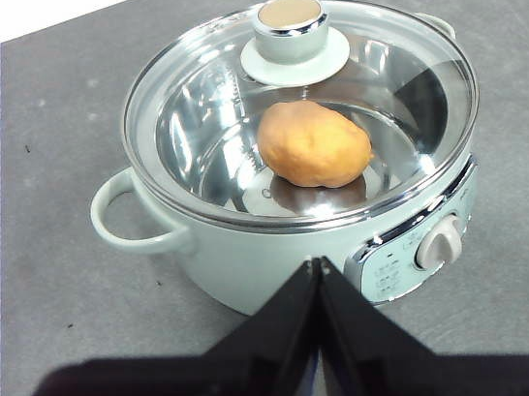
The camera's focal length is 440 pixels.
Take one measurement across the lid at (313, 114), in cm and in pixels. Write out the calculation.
Physical size ≈ 22.7 cm
Edge pixels: (124, 114), (475, 114)
Size in pixels = 475 - 124 = 351 px
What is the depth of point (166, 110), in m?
0.324
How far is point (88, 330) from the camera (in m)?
0.349
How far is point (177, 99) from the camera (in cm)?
33.6
